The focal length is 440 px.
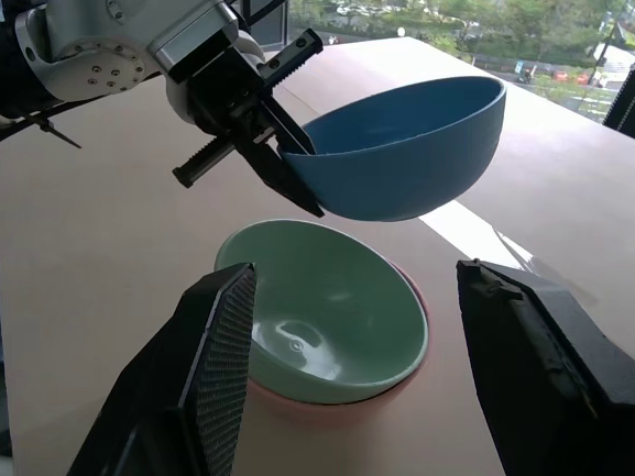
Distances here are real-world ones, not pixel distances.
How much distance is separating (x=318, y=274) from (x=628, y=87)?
33.10 inches

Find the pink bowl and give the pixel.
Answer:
(411, 377)

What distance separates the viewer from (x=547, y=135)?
0.650m

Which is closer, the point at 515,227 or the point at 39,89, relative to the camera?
the point at 39,89

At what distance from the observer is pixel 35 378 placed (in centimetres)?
27.6

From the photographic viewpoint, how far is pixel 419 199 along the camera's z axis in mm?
226

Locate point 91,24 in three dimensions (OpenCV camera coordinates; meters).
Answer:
(-0.128, -0.121, 0.242)

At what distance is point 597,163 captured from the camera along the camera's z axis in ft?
1.946

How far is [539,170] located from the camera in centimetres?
55.7

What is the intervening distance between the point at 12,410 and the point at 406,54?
830mm

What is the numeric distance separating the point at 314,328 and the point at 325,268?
41 mm

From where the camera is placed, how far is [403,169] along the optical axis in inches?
8.11

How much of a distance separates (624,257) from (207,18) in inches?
17.46

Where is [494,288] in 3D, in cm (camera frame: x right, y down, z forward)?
(3.2, 0.9, 7.9)

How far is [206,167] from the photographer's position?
27.1cm

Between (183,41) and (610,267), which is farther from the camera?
(610,267)

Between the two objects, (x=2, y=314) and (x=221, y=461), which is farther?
(x=2, y=314)

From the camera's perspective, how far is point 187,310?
0.074m
